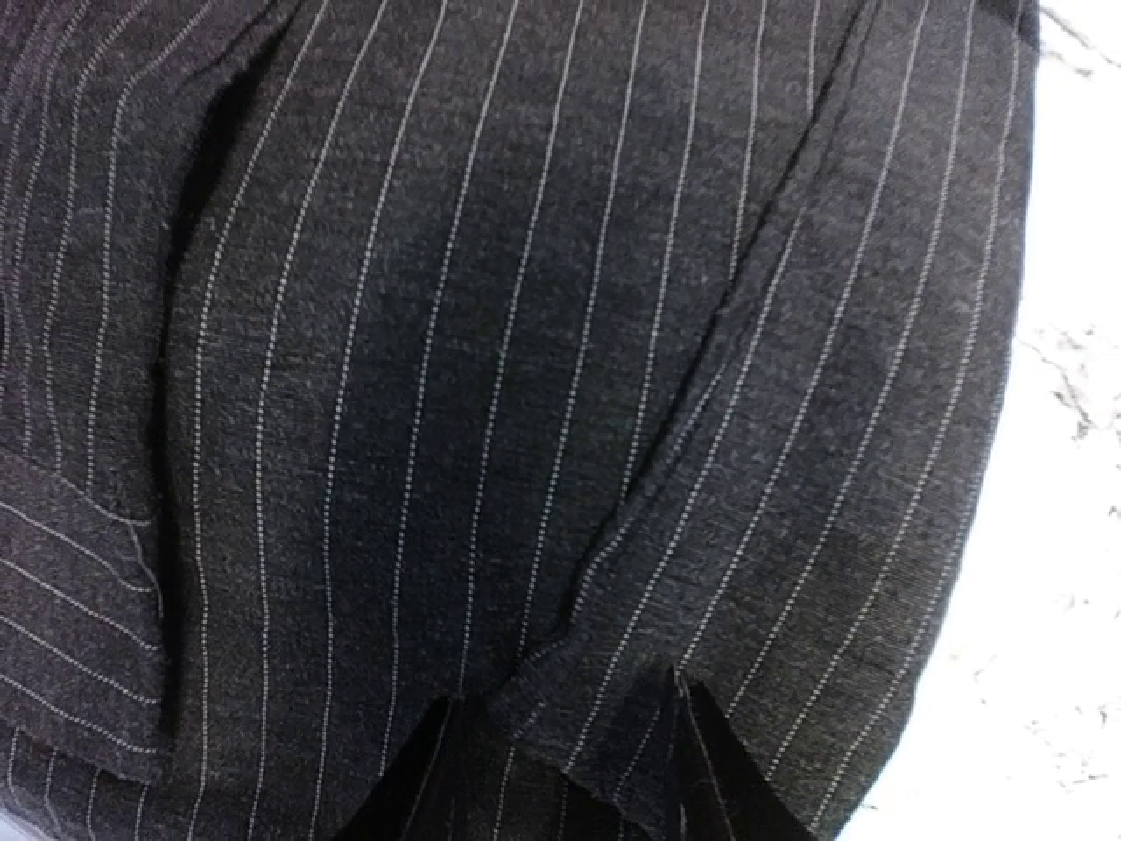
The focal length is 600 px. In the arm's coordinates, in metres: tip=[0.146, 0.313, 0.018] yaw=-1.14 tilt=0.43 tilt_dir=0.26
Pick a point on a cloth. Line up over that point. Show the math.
Cloth: at (596, 701)
Going straight down, the gripper lands at: (547, 689)
Error right in the picture ≈ 0.009 m
Error up in the picture ≈ -0.002 m
Picture right, in the arm's axes = (cos(yaw), sin(yaw)) = (cos(-1.14), sin(-1.14)) = (0.418, -0.909)
Picture up, in the arm's axes = (-sin(yaw), cos(yaw)) = (0.909, 0.418)
Move = error right × picture right + error up × picture up = 0.009 × (0.418, -0.909) + (-0.002) × (0.909, 0.418) = (0.002, -0.009) m
New position = tip + move = (0.146, 0.313) + (0.002, -0.009) = (0.148, 0.304) m
Length of the move = √(0.002² + (-0.009)²) = 0.009 m
Lined up to begin with (within 0.02 m)? 0.009 < 0.02, so yes
